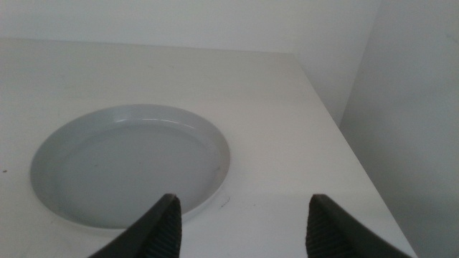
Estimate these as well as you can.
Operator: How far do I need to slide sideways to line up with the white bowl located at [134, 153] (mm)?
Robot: 110 millimeters to the left
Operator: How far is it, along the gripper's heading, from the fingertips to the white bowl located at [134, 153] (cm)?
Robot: 21.8 centimeters
